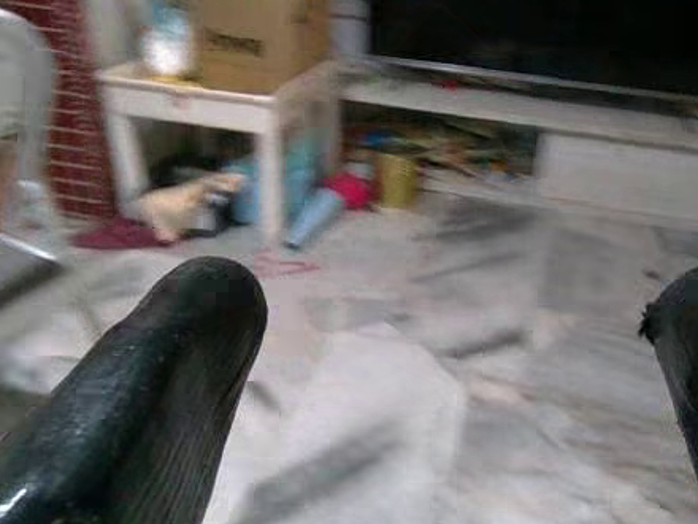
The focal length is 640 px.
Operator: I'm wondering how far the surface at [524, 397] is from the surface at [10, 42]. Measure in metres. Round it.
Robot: ~0.99m
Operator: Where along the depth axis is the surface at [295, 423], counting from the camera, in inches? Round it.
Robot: ~46in
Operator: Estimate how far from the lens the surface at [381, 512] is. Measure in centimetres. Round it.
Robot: ~101cm
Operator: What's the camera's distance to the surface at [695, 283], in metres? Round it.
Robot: ~0.09m
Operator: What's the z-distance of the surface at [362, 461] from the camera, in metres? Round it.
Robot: ~1.09m
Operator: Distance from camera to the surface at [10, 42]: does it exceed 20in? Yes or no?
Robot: Yes
